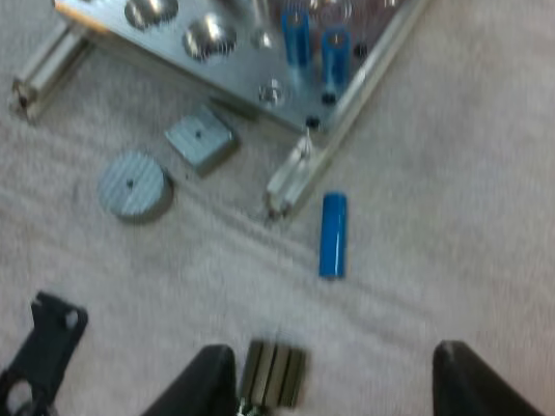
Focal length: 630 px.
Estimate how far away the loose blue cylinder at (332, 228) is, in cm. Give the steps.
Physical size ≈ 6.6 cm
Endpoints: (331, 278), (334, 192)
Size in the image = √((334 − 331)² + (278 − 192)²) = 86 px
Depth = focal length × physical size / size in the image = 630 × 6.6 / 86 = 48.3 cm
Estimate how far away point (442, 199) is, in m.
0.484
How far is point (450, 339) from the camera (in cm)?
44.9
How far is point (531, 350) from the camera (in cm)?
44.7
